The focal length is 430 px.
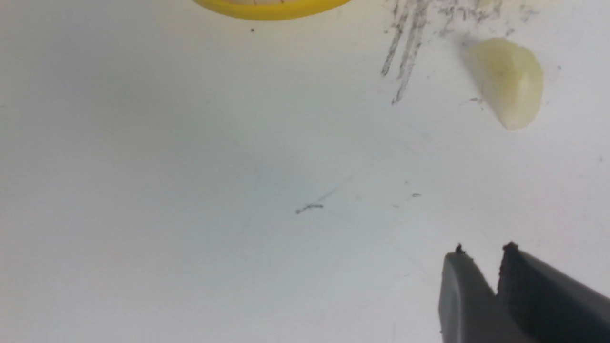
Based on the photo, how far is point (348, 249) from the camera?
244 mm

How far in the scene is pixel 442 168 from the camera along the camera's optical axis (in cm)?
25.3

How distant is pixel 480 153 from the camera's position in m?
0.25

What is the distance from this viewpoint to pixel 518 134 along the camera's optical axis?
0.25 meters

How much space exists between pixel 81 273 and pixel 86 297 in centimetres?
1.5

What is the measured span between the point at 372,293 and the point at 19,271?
21.7 cm

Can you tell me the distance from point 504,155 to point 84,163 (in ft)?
0.86

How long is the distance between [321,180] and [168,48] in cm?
14.7

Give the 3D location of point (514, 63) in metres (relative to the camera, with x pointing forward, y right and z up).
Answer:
(0.244, 0.116, 0.065)

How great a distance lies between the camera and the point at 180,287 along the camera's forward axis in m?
0.25

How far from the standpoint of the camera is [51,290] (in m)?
0.26

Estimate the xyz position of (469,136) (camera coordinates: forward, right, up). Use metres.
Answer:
(0.257, 0.096, 0.025)

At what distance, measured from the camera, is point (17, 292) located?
26.6 cm

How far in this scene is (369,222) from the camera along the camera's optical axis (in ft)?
0.81

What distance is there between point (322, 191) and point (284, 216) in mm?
27

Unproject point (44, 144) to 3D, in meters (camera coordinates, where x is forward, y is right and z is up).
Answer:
(0.297, -0.179, 0.024)

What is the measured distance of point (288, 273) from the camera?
24.4 centimetres

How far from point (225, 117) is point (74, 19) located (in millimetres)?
154
